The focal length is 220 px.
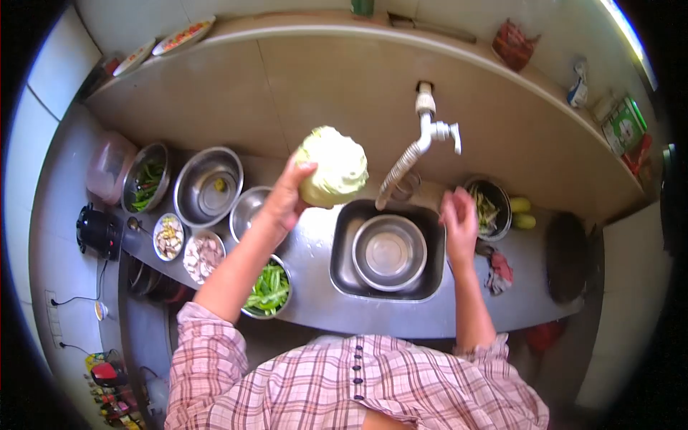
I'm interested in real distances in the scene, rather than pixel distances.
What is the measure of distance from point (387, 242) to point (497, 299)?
493 mm

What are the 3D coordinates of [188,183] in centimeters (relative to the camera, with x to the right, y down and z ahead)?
(-57.8, -6.9, 67.8)

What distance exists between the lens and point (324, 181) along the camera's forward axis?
314 millimetres

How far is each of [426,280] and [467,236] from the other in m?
0.498

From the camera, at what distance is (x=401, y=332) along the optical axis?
0.592m

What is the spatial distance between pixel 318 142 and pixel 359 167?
71 millimetres

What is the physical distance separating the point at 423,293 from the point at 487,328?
0.466 m

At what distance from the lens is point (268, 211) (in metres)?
0.320

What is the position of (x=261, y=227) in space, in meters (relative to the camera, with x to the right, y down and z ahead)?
(-0.122, 0.038, 0.315)

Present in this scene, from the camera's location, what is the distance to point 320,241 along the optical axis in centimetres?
66.0

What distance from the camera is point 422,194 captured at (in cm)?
70.6

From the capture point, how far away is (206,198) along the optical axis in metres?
0.716

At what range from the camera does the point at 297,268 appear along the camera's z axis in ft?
2.125

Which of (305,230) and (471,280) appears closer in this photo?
(471,280)

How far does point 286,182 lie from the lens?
31.4 centimetres

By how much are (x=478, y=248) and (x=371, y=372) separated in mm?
625

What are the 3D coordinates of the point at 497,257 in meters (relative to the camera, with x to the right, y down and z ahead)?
(0.555, 0.198, 0.627)

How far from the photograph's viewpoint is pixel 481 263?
0.646m

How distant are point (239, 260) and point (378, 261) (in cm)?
61.4
